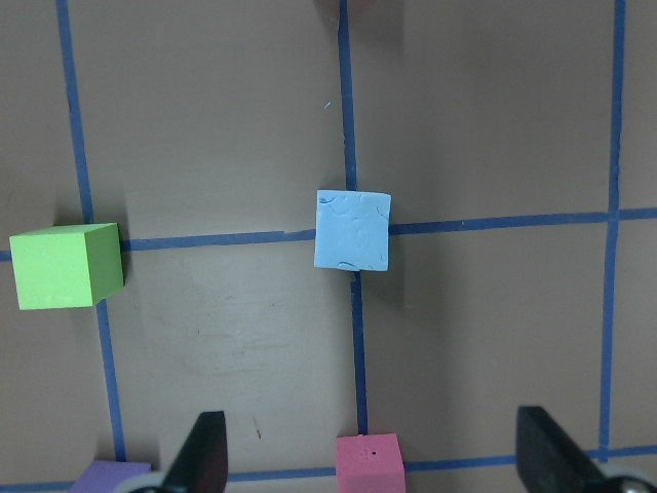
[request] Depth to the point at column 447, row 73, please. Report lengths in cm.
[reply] 42.1 cm
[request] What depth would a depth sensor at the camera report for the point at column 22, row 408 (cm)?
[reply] 46.7 cm
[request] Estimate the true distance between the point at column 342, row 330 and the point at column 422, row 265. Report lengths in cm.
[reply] 9.8 cm
